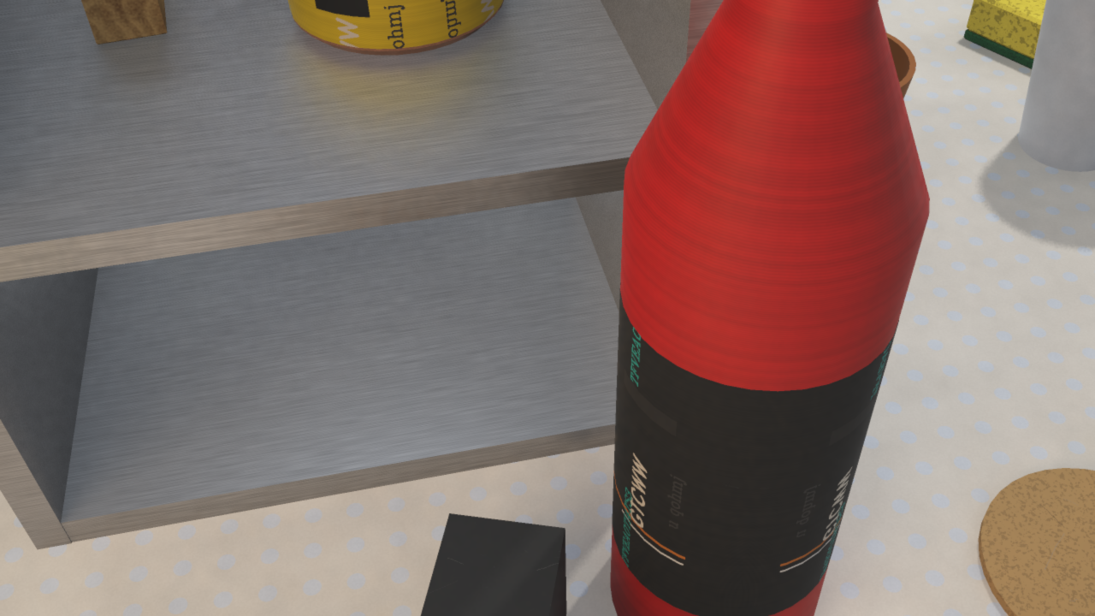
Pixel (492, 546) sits 34.8 cm from the camera.
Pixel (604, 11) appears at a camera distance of 41.7 cm.
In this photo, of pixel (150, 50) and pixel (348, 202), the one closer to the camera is pixel (348, 202).
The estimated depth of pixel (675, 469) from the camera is 30.0 cm.
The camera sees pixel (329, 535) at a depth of 41.6 cm.
